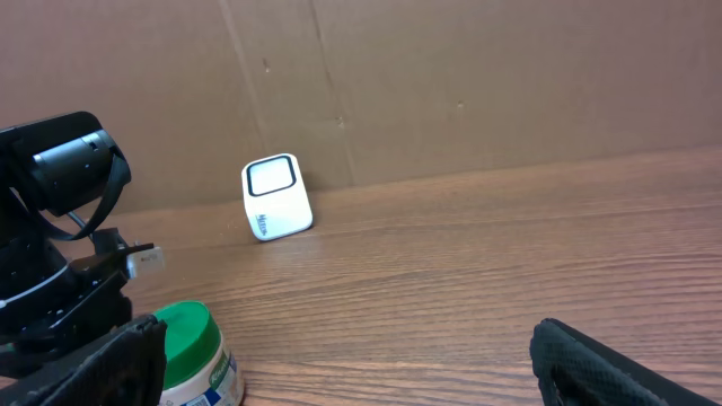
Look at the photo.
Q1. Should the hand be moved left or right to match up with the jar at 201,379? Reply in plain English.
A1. My answer: left.

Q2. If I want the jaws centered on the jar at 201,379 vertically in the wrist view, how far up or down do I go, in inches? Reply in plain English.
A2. 5.8 inches down in the wrist view.

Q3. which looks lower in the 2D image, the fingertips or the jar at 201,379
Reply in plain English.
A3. The jar at 201,379 is lower in the 2D image.

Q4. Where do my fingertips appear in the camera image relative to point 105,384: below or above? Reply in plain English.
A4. In the camera image, the fingertips are above point 105,384.

